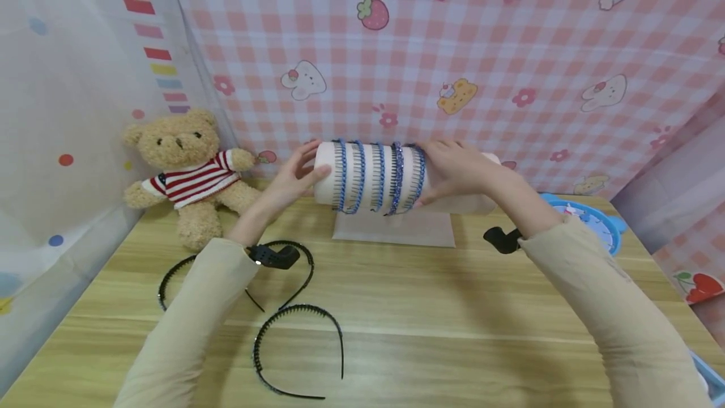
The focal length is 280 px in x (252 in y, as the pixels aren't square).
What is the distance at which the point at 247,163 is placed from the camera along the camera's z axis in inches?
21.98

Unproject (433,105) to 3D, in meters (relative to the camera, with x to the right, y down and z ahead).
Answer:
(0.119, -0.193, 0.497)

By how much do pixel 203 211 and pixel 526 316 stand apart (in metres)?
0.59

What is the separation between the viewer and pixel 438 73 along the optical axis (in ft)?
1.50

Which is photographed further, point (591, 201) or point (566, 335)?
point (591, 201)

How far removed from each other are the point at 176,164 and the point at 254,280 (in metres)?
0.27

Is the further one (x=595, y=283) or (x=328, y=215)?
(x=328, y=215)

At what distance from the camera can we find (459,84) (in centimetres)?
46.4

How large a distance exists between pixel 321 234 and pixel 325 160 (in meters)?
0.20

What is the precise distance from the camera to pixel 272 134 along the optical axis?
55.7 cm

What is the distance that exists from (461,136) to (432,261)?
272 millimetres

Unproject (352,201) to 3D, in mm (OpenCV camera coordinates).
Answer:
(-19, -4, 422)

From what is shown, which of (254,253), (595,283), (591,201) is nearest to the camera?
(595,283)

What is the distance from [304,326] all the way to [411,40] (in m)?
0.51

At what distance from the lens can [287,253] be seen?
1.253ft

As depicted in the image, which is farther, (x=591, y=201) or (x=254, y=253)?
(x=591, y=201)

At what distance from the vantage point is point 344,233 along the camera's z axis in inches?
21.55

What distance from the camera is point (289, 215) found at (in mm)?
583

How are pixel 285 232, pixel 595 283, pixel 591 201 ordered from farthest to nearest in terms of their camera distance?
pixel 591 201
pixel 285 232
pixel 595 283

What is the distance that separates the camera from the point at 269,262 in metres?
0.36

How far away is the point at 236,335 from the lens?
423 millimetres

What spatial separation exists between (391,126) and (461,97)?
133 mm

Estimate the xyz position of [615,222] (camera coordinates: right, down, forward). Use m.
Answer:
(0.514, 0.041, 0.581)
